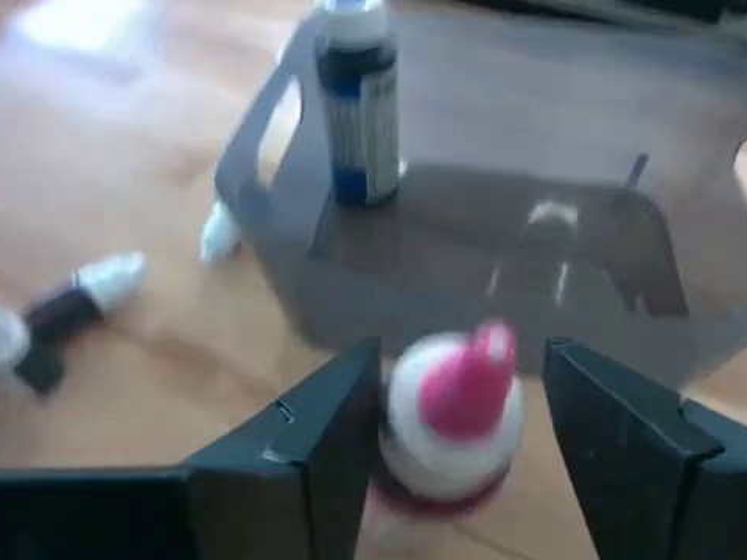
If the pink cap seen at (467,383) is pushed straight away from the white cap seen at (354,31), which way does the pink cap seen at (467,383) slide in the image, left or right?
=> right
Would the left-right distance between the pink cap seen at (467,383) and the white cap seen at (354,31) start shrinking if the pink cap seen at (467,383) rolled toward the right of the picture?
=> no
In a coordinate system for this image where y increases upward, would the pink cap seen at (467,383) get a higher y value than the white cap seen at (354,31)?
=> no
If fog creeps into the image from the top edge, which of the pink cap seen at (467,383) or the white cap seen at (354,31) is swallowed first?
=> the white cap
